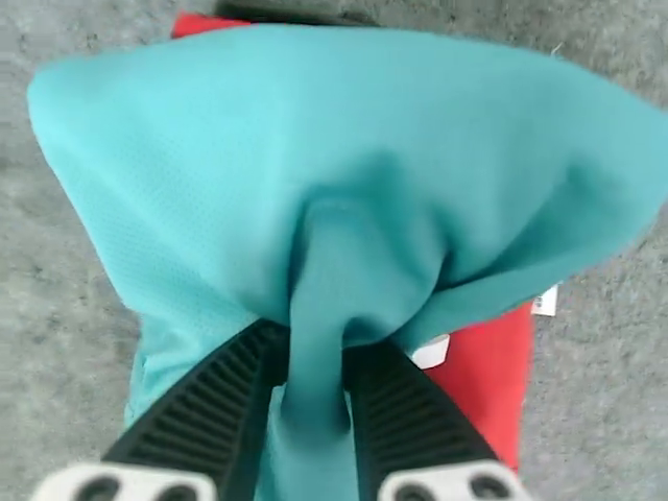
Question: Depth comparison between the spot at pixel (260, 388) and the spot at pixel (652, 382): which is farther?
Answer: spot at pixel (652, 382)

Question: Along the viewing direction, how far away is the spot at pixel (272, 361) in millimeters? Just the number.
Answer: 114

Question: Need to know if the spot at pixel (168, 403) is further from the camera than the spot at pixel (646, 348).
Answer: nope

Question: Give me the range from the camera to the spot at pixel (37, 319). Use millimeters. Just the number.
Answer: 204

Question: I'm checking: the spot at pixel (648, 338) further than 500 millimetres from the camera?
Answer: nope

